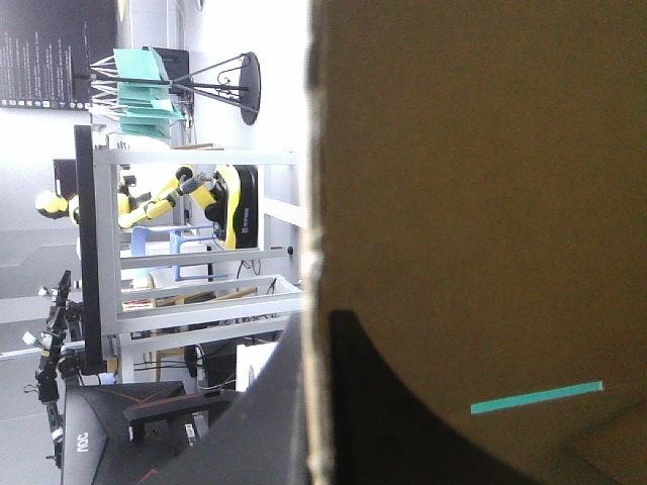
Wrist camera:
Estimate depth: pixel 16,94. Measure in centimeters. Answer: About 411.4cm.
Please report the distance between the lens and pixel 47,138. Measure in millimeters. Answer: About 4228mm.
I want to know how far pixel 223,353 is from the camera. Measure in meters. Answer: About 3.026m.
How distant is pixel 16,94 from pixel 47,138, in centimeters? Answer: About 40.7cm.
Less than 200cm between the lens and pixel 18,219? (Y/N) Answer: N.
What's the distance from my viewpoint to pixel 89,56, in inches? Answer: About 168.1in.
